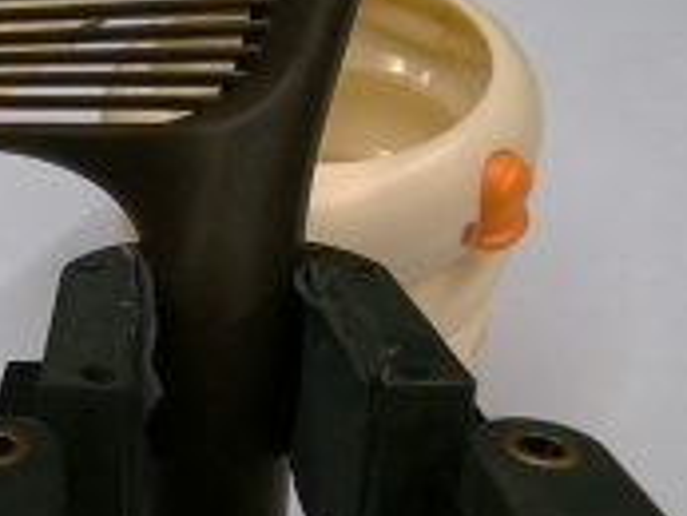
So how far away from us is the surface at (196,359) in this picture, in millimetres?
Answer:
Roughly 97 mm from the viewpoint.
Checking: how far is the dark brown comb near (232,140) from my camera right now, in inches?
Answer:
Approximately 3.8 in.
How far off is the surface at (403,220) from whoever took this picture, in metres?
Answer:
That's 0.181 m.
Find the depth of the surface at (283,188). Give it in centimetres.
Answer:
It's roughly 9.9 cm from the lens.
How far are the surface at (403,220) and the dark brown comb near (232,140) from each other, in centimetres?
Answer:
Straight line: 8.8 cm.
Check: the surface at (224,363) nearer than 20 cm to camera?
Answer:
Yes
